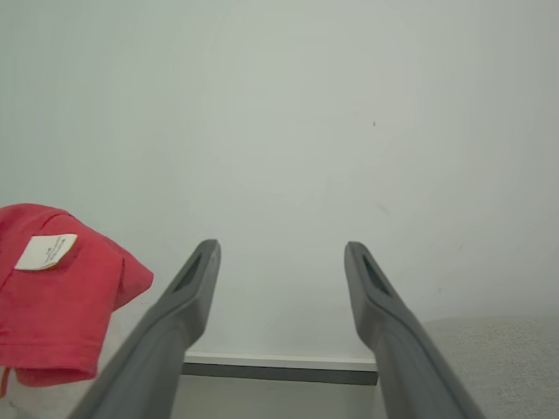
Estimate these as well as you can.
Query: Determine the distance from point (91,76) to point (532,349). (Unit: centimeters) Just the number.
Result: 84.1
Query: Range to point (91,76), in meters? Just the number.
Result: 0.641
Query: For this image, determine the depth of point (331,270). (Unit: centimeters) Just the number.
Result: 67.0
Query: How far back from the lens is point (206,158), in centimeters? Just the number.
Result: 64.7
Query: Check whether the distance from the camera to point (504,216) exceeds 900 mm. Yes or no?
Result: No.
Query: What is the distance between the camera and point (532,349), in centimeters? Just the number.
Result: 32.7
